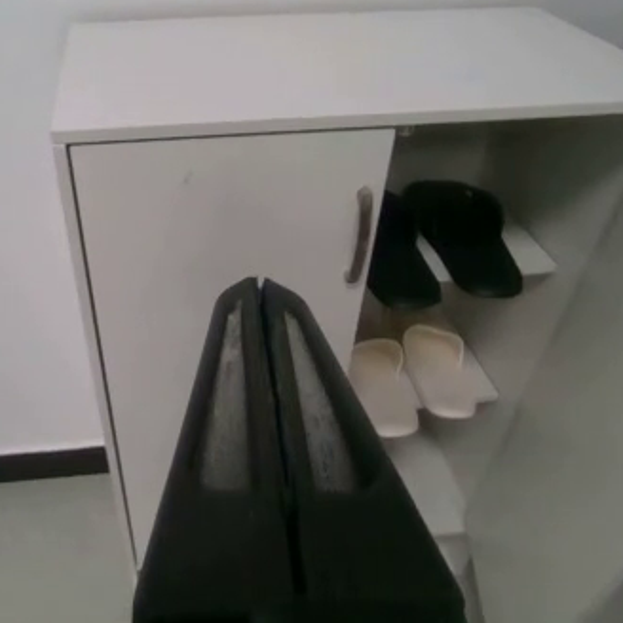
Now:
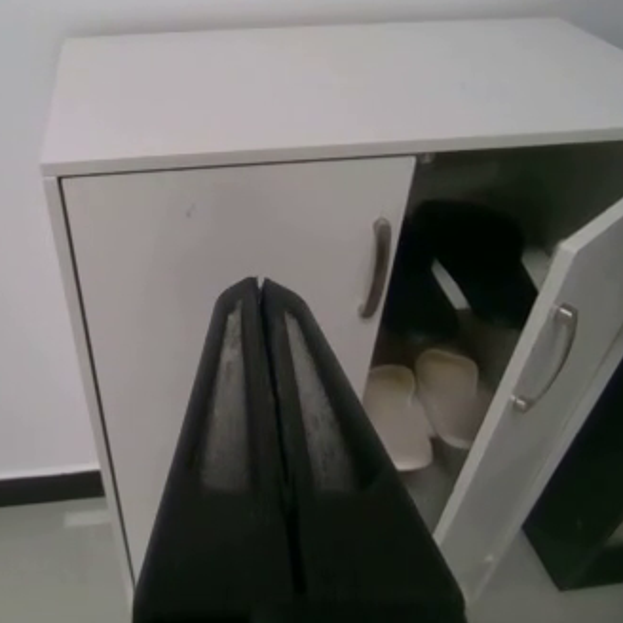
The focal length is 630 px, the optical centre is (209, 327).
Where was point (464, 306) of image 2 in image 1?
[447, 279]
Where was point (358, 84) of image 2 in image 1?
[345, 65]
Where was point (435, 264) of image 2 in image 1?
[419, 238]
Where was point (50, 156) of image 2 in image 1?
[59, 125]
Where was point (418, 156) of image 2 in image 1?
[398, 129]
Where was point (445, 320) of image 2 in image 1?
[428, 289]
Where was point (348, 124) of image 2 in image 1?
[334, 99]
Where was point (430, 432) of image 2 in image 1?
[417, 403]
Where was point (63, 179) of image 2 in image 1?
[71, 146]
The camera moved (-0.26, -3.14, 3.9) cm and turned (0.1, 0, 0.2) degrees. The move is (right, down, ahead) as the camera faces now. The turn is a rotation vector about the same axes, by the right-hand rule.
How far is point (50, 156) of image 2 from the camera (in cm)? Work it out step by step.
Same point in image 1: (59, 125)
Lens distortion: small
Corrected for the turn = (59, 125) rotated by (-0.1, 0, -0.2) degrees = (58, 127)
Shift in y = 127 - 156 = -29 px
Pixels from centre = 127 - 327 = -200 px
Depth = (focal length * move down - pixels from centre * move ahead) / shift = (630 * (-3.14) - (-200) * 3.9) / (-29) = (-1978.2 - (-780)) / (-29) = -1198.2 / (-29) = 41.3 cm
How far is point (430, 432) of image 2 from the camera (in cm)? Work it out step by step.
Same point in image 1: (417, 403)
Lens distortion: small
Corrected for the turn = (417, 403) rotated by (-0.1, 0, -0.2) degrees = (417, 403)
Shift in y = 403 - 432 = -29 px
Pixels from centre = 403 - 327 = 76 px
Depth = (focal length * move down - pixels from centre * move ahead) / shift = (630 * (-3.14) - 76 * 3.9) / (-29) = (-1978.2 - 296.4) / (-29) = -2274.6 / (-29) = 78.4 cm
